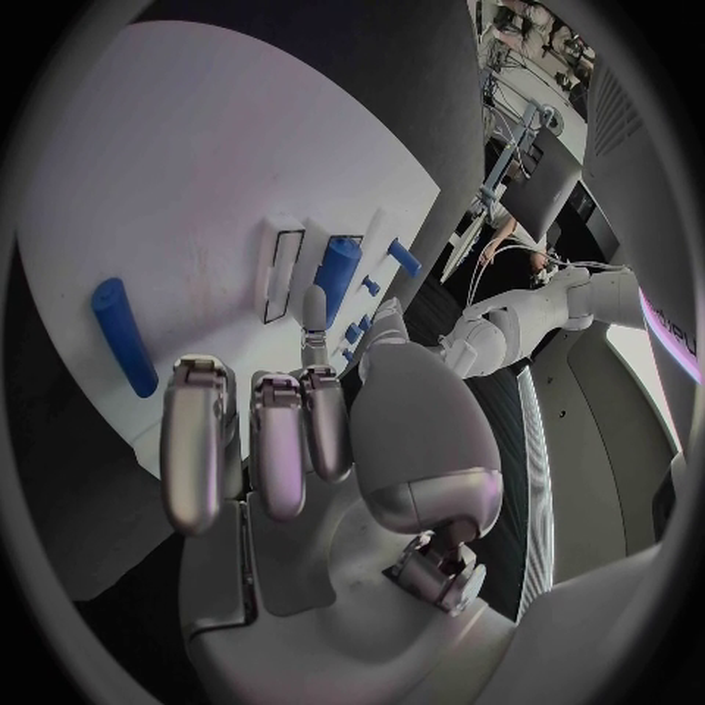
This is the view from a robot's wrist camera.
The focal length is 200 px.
[request] Guess how far the spot at pixel 483,391 is from the lens.
1) 5644mm
2) 10848mm
3) 2937mm
4) 1528mm
[reply] 4)
[request] Compute the depth of the spot at pixel 216,345 in camera coordinates.
1) 227mm
2) 115mm
[reply] 2)
[request] Depth reading at the spot at pixel 366,204?
1) 268mm
2) 150mm
[reply] 2)
[request] Is it the case that the spot at pixel 351,303 is closer to the camera than the spot at pixel 507,394?
1) No
2) Yes
[reply] 2)
